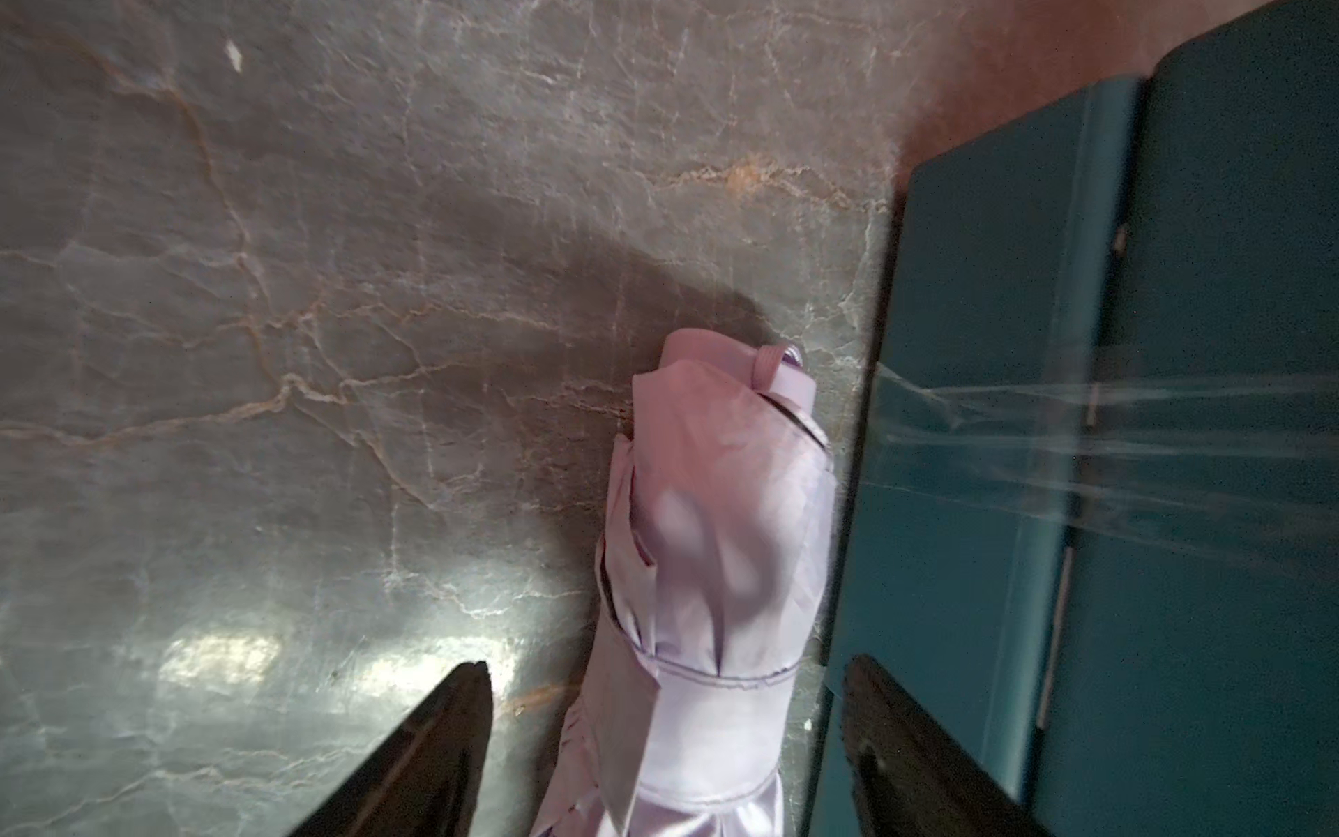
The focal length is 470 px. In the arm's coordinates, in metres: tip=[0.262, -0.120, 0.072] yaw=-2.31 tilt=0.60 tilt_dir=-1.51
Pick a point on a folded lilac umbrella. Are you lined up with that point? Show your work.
Folded lilac umbrella: at (723, 550)
Going straight down, the gripper lands at: (634, 641)
Gap right in the picture ≈ 0.017 m
Gap up in the picture ≈ 0.022 m
Picture right, in the arm's axes = (cos(yaw), sin(yaw)) = (cos(-2.31), sin(-2.31)) = (-0.674, -0.739)
Picture up, in the arm's axes = (-sin(yaw), cos(yaw)) = (0.739, -0.674)
Move = gap right * picture right + gap up * picture up = 0.017 * (-0.674, -0.739) + 0.022 * (0.739, -0.674) = (0.005, -0.027) m
New position = tip + move = (0.262, -0.120) + (0.005, -0.027) = (0.267, -0.147) m
Length of the move = sqrt(0.005^2 + (-0.027)^2) = 0.027 m
Lined up (within 0.02 m)? 0.027 >= 0.02, so no
